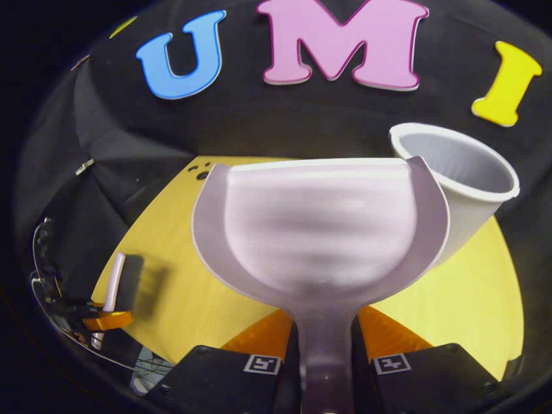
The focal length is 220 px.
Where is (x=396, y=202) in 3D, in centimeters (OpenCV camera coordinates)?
(10.1, -0.5, 15.7)

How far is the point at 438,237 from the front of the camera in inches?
4.29

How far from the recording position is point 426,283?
0.324m

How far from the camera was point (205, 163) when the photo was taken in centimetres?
81.2

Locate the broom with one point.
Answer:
(116, 282)

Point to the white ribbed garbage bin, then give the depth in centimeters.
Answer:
(468,173), 28.1 centimeters

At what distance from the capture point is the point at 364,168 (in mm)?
177

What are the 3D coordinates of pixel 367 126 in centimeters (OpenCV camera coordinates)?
(23.3, -25.0, 48.6)

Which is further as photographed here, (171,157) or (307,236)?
(171,157)

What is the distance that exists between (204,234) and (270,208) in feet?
0.210

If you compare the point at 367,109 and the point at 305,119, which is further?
the point at 305,119

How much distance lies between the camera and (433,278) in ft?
1.078

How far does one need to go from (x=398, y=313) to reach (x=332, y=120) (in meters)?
0.547

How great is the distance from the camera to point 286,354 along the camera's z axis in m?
0.075

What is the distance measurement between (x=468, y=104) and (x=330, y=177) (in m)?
0.485

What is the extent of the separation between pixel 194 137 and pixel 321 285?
759 mm

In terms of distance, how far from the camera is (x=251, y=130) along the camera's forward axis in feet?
2.038

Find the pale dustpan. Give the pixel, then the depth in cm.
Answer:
(317, 226), 17.0 cm

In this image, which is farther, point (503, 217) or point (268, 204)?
point (503, 217)

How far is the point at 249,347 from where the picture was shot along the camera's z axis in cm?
8.2
